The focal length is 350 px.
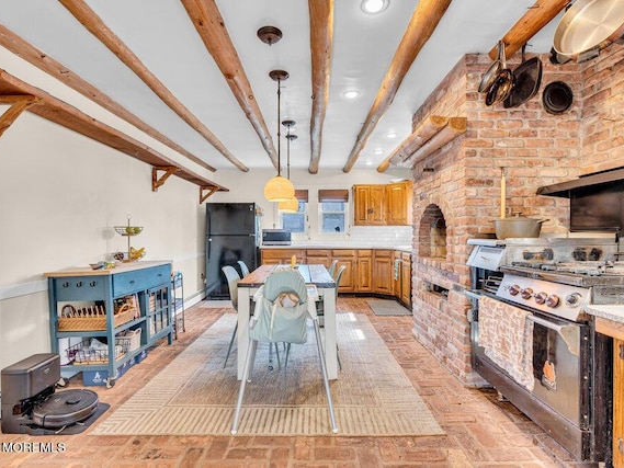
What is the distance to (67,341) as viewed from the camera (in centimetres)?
277

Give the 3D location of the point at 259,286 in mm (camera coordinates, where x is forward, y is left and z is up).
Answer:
(2710, 413, -412)

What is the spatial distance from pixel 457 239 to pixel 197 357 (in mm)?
2563

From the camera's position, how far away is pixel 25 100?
6.81 feet

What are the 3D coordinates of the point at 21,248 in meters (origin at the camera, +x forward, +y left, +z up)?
(2.38, 2.01, -0.10)

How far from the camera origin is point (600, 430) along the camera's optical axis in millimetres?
1542

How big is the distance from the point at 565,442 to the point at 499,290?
0.82m

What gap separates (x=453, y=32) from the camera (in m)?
2.31

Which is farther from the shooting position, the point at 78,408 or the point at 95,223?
the point at 95,223

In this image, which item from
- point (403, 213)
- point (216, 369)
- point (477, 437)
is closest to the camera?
point (477, 437)

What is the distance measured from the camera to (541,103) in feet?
8.69

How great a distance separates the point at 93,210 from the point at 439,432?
3.31 metres

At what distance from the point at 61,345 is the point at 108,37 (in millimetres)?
2288

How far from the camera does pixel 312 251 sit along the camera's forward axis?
6.33 metres

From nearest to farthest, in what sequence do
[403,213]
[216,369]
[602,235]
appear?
[602,235], [216,369], [403,213]

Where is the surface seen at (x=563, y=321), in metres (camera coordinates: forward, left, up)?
(1.66, -1.19, -0.42)

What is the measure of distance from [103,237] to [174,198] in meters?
1.88

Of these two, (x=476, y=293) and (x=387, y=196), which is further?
(x=387, y=196)

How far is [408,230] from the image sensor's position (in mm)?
6866

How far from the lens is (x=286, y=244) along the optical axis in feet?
22.1

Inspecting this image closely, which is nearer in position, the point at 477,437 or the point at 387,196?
the point at 477,437

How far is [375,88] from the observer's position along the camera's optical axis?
3134 mm

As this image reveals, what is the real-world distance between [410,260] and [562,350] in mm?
3418
